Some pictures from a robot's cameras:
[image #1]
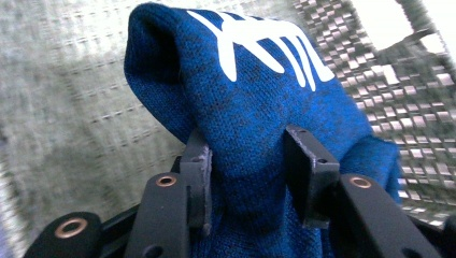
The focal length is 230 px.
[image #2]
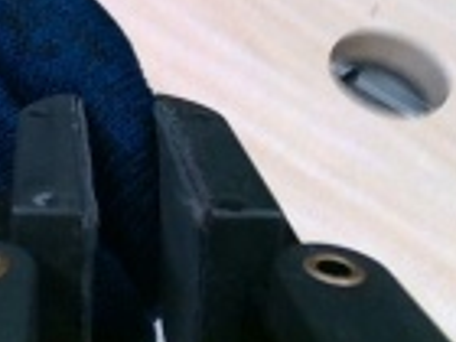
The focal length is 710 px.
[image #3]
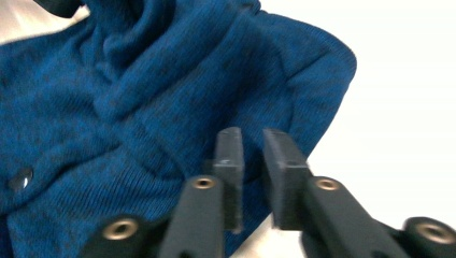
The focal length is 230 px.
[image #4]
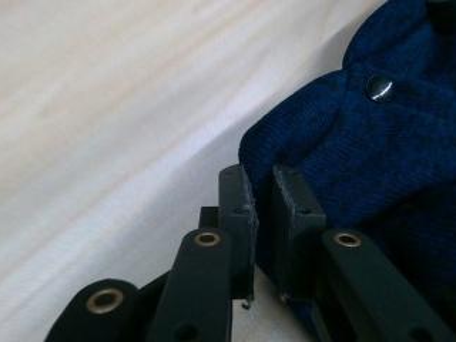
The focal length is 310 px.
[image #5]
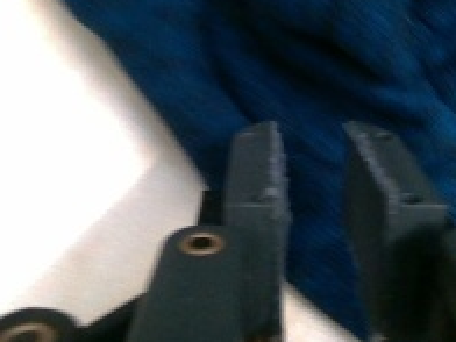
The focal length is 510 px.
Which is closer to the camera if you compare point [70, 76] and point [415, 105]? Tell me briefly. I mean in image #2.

Point [70, 76] is in front.

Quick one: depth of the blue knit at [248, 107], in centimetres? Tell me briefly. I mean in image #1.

About 9.3 cm.

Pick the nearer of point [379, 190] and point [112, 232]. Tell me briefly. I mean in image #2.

Point [112, 232] is the nearer one.

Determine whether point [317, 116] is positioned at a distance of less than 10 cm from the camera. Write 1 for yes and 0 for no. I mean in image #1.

0

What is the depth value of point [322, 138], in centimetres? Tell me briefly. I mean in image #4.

About 11.1 cm.

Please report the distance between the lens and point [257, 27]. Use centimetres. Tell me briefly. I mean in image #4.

18.2 cm, roughly.

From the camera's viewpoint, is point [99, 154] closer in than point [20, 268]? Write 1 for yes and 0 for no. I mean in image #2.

0

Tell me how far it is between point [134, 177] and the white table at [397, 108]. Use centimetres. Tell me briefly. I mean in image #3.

It's about 15.9 cm.

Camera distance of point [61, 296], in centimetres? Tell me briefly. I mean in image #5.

About 12.5 cm from the camera.

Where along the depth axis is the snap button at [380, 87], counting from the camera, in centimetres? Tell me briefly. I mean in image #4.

I'd say 12.4 cm.

